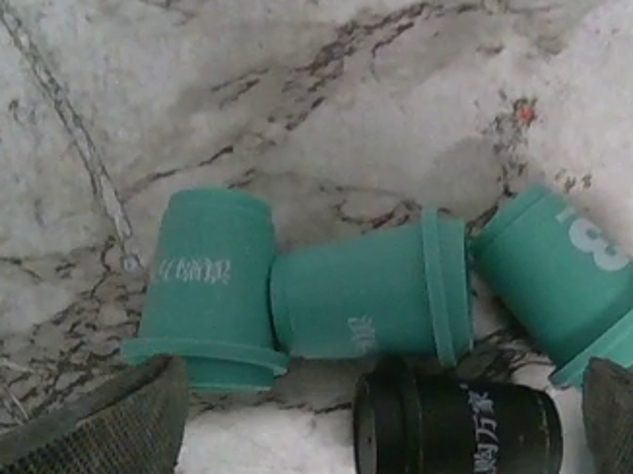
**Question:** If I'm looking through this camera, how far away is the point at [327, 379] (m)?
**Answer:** Around 0.187 m.

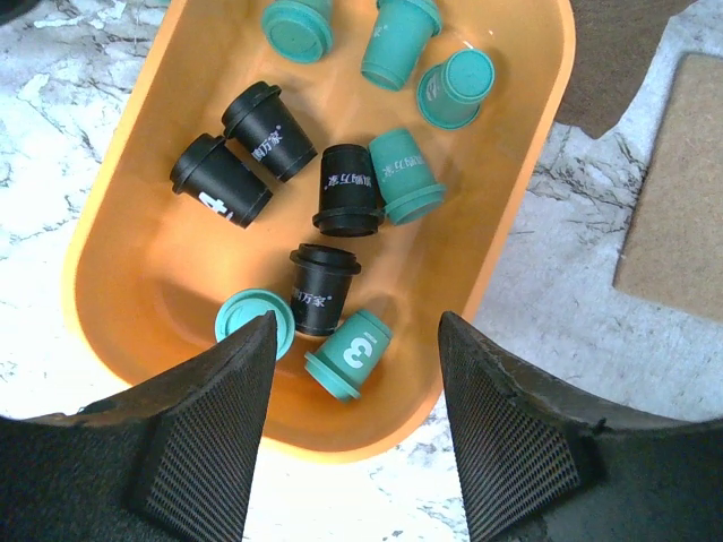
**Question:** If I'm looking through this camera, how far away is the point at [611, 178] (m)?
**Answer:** Around 0.268 m.

